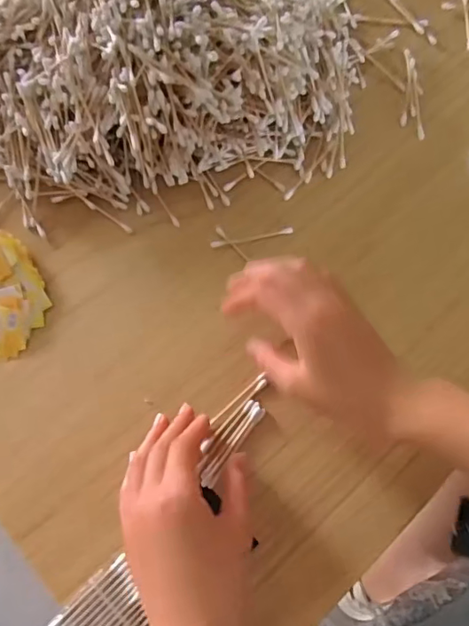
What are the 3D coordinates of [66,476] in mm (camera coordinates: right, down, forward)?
(-124, 121, 393)

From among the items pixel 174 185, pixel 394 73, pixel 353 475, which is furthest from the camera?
pixel 394 73

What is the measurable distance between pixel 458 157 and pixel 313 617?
401 millimetres

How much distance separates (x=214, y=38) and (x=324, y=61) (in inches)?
3.86

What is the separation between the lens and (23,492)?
0.39 metres

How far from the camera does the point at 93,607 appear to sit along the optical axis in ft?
1.20

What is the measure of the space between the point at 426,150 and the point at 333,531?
13.54 inches

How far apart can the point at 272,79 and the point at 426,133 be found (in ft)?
0.50

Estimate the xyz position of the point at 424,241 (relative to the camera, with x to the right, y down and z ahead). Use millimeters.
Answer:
(162, -61, 467)

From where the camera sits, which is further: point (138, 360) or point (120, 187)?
point (120, 187)

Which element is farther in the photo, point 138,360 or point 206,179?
point 206,179

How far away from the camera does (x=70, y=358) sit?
441 millimetres

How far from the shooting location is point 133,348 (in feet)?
1.46

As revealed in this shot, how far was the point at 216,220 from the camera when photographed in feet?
1.58

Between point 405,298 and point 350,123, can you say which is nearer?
point 405,298

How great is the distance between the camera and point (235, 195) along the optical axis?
48.9 cm

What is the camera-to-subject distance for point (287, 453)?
1.316 ft

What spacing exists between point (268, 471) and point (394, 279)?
0.19 meters

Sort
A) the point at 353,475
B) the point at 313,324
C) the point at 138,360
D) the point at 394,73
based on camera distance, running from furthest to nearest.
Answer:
the point at 394,73 → the point at 138,360 → the point at 353,475 → the point at 313,324

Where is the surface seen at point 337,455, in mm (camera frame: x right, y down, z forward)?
(76, 106, 394)

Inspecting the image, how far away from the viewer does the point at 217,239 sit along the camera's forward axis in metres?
0.47

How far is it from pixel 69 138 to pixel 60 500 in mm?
291

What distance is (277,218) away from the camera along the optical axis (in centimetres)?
48.1
